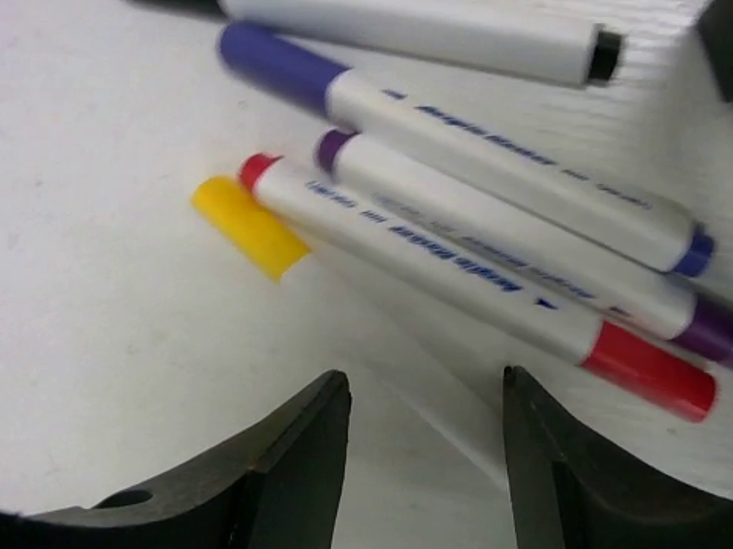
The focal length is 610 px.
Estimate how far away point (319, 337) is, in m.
0.156
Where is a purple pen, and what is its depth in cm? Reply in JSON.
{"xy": [568, 260], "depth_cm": 13.5}
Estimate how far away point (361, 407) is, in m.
0.157
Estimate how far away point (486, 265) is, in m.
0.142
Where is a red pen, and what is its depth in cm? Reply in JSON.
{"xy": [477, 283], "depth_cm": 14.1}
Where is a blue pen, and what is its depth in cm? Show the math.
Position in the image: (460, 149)
Edge pixels: (220, 37), (708, 256)
Size in the image = sqrt((708 - 220)**2 + (256 - 37)**2) = 535 px
True size ~ 12.0 cm
Distance = focal length * true size / size in the image = 610 * 12.0 / 535 = 13.7 cm
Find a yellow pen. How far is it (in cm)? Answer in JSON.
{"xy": [251, 231], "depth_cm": 15.1}
